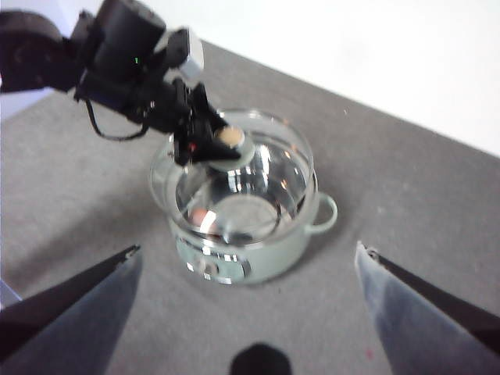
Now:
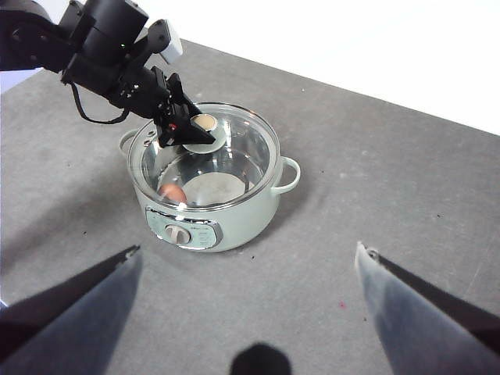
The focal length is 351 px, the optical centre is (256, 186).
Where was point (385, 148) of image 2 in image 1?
[428, 184]
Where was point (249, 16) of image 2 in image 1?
[295, 32]
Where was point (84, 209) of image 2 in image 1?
[116, 223]
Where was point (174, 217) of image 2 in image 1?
[202, 251]
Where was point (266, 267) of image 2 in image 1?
[293, 304]
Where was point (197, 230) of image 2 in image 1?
[225, 265]
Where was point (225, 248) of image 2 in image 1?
[252, 282]
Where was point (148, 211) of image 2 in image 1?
[178, 239]
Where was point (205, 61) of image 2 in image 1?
[246, 74]
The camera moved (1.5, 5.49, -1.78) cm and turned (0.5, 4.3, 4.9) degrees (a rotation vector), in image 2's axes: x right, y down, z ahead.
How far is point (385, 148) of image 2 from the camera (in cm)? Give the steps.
In image 1: (428, 184)
Lens distortion: small
With the camera's turn undone = (428, 184) rotated by (-0.5, -4.3, -4.9) degrees = (396, 174)
Disparity in y = 174 − 148 = 26 px
Pixels from centre = 174 − 186 = -12 px
Depth = (focal length × move down − pixels from centre × move ahead) ÷ disparity = (351 × 5.49 − (-12) × (-1.78)) ÷ 26 = (1926.99 − 21.36) ÷ 26 = 1905.63 ÷ 26 = 73.3 cm
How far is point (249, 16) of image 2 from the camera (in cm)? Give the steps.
In image 1: (295, 32)
Lens distortion: small
With the camera's turn undone = (295, 32) rotated by (-0.5, -4.3, -4.9) degrees = (255, 35)
Disparity in y = 35 − 16 = 19 px
Pixels from centre = 35 − 186 = -151 px
Depth = (focal length × move down − pixels from centre × move ahead) ÷ disparity = (351 × 5.49 − (-151) × (-1.78)) ÷ 19 = (1926.99 − 268.78) ÷ 19 = 1658.21 ÷ 19 = 87.3 cm
